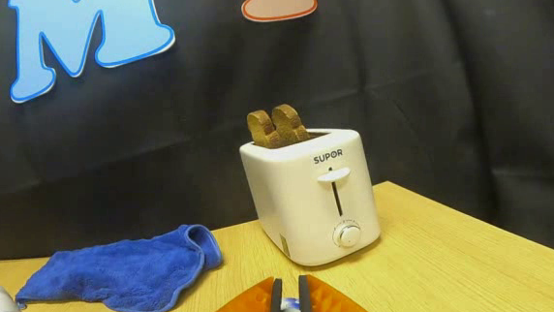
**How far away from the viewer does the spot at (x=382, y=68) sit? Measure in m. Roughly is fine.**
0.59 metres

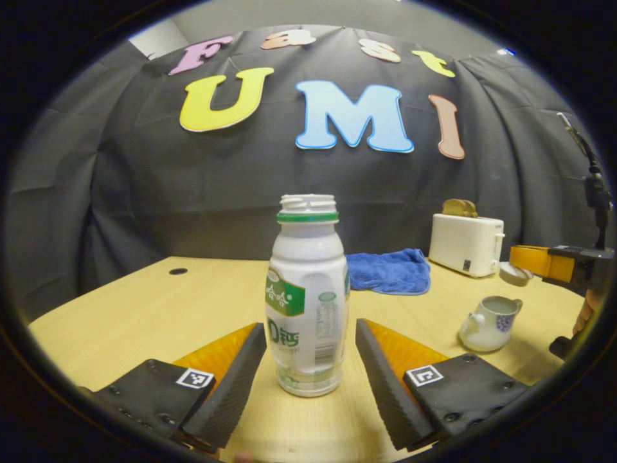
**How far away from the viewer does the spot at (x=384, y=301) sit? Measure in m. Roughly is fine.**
0.34 metres

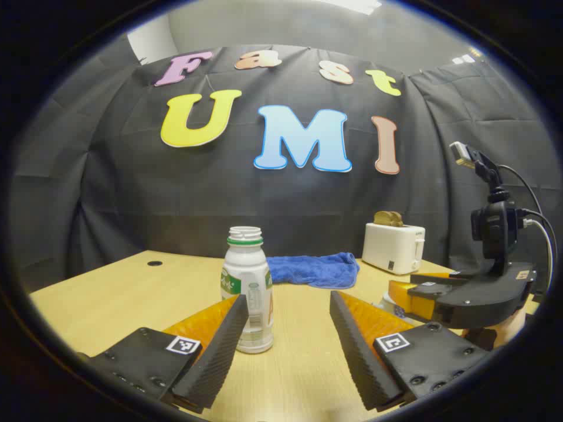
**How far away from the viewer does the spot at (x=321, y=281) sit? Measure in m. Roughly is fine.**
0.46 metres

